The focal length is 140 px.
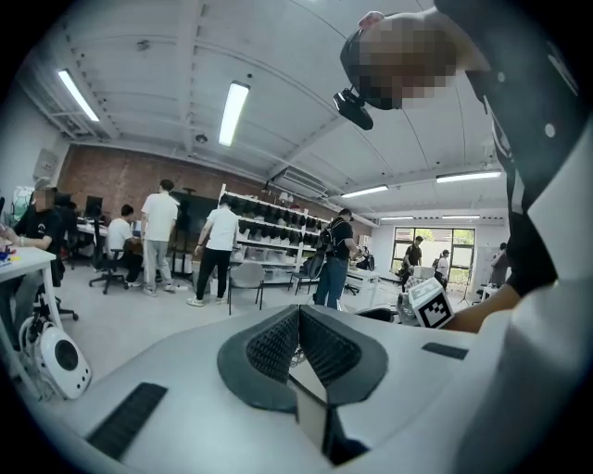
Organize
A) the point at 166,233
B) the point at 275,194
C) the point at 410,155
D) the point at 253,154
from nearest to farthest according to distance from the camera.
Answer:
1. the point at 166,233
2. the point at 410,155
3. the point at 253,154
4. the point at 275,194

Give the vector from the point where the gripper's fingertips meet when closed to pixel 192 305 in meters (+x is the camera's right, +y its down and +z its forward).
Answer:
(-1.513, 0.934, 1.513)

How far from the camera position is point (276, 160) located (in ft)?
9.569

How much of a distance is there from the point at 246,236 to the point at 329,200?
3.036 metres

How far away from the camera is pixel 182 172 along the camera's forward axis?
2378 mm

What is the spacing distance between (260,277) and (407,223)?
5.753 metres

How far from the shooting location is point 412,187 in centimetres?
281.3

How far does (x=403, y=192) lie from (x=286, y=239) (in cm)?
338.5

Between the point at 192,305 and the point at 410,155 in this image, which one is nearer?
the point at 192,305

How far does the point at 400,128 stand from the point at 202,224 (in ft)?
12.031

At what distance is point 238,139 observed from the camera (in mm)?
2237

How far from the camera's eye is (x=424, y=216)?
3.951 metres

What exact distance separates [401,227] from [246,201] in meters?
5.740

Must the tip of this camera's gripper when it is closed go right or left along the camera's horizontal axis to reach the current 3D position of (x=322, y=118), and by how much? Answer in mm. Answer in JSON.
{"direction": "right", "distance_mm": 364}

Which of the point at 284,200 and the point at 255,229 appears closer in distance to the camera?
the point at 255,229

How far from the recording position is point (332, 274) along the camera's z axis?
2015 mm

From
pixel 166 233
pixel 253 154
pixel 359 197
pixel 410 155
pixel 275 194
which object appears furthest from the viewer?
pixel 359 197

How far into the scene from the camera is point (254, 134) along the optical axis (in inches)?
82.53

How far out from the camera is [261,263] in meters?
2.826

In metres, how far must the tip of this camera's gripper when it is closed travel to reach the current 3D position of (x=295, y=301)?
2.731

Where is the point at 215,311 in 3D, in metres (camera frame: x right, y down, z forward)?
(-1.145, 1.057, 1.673)

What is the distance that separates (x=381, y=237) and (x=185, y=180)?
22.083 ft

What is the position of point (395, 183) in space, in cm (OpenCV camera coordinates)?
(214.7, -116.1, 257.4)

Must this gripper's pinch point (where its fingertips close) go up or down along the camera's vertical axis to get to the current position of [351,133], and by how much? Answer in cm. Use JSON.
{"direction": "up", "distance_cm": 165.1}

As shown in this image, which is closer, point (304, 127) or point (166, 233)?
point (166, 233)

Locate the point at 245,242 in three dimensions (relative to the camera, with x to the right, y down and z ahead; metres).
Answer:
(-1.084, 0.111, 2.833)

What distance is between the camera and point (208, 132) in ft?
6.169
